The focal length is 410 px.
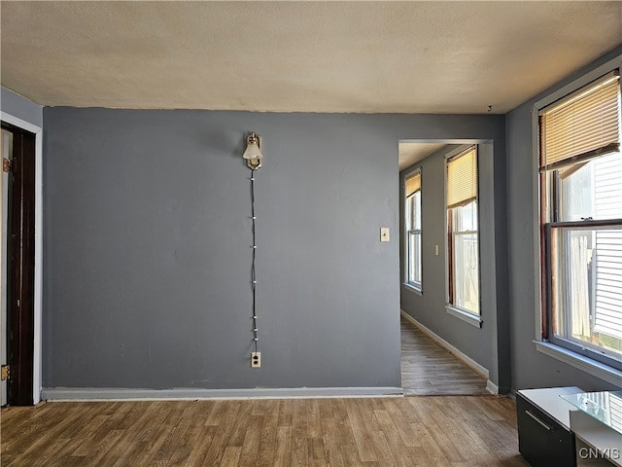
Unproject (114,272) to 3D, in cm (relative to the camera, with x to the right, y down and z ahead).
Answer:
(-159, 32, 333)

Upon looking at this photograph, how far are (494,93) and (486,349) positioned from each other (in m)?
2.26

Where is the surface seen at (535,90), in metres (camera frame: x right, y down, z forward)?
(1.60, -1.01, 2.93)

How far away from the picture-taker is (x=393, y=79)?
271 centimetres

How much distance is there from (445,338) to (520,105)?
2797mm

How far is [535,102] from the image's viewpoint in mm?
3021

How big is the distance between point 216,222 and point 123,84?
119cm

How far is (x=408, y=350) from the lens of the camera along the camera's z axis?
15.6 feet

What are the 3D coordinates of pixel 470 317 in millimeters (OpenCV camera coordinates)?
(1605, 844, 4145)

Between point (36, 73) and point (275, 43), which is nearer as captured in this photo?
point (275, 43)

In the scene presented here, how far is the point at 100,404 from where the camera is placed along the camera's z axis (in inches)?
127

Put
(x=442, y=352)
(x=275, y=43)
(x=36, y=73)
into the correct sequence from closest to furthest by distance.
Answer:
(x=275, y=43)
(x=36, y=73)
(x=442, y=352)

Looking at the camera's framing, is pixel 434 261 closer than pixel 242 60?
No

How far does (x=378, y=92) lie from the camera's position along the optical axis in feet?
9.74

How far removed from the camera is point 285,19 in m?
1.96

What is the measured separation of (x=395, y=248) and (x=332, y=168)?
0.84 m

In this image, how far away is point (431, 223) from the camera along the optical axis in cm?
545

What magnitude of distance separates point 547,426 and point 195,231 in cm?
269

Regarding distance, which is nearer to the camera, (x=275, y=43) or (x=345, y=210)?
(x=275, y=43)

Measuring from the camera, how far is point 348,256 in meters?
3.42

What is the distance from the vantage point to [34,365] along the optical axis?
3.19 meters

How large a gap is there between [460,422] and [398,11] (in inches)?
103

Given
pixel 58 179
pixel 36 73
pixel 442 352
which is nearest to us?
pixel 36 73
